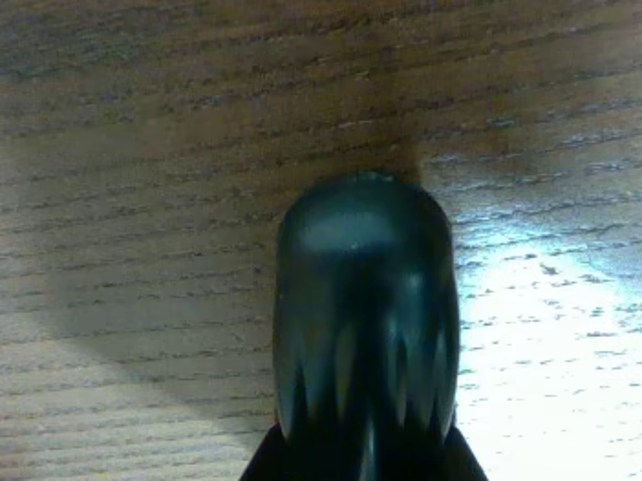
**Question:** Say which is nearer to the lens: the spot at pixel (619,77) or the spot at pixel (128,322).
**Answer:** spot at pixel (619,77)

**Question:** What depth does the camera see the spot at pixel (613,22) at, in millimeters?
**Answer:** 64

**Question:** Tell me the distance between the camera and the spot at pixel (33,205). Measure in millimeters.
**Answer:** 81

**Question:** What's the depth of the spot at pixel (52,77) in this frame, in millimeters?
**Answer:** 73

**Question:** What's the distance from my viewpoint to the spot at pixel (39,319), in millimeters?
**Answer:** 89

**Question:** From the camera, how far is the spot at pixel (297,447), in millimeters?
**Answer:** 78

